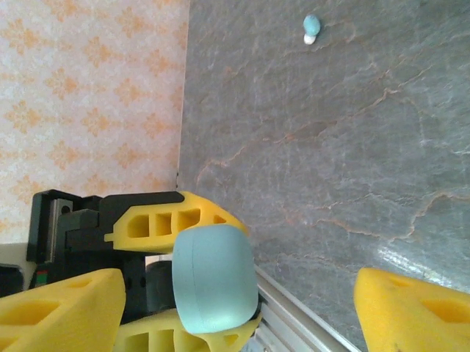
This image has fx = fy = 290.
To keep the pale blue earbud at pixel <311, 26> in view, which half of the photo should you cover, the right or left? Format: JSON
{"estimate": "left"}
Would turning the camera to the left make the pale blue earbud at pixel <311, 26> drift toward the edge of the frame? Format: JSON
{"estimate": "yes"}
